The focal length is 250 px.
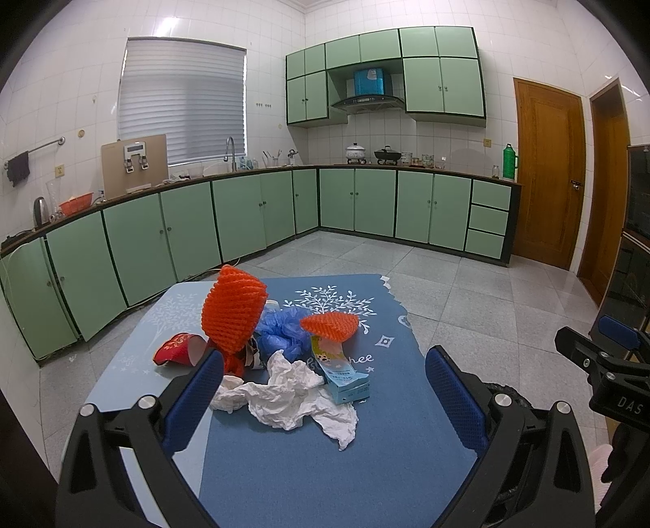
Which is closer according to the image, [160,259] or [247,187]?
[160,259]

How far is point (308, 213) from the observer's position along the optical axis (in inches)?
105.91

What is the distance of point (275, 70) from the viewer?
7.383 feet

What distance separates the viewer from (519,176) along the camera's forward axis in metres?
1.83

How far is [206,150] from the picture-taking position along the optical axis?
198.9 cm

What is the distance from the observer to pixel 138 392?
27.7 cm

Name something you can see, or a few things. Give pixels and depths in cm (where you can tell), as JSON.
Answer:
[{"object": "flatter orange net", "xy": [329, 325]}, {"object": "blue plastic wad", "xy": [281, 330], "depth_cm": 36.6}, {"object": "pale blue carton", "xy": [341, 371], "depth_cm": 32.3}, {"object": "worktop", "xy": [389, 466], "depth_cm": 20.5}, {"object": "red paper cup", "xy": [178, 349], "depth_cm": 32.1}, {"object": "tall orange foam net", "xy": [233, 312]}]

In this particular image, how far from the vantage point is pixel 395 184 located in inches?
86.76

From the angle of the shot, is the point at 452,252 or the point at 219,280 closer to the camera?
the point at 219,280

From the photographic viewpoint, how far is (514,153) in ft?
4.92

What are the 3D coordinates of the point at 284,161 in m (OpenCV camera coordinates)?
(-0.503, -1.423, 2.823)

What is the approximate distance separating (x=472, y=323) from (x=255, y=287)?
51.84 inches

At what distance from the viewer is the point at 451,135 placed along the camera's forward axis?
2.10 meters

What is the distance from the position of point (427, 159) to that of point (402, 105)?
72.2 cm

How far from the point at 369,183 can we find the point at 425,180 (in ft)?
1.91

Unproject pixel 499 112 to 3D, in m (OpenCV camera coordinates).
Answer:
(1.800, -1.701, 1.672)

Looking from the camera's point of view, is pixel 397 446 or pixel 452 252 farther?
pixel 452 252

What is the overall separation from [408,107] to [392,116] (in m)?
0.54
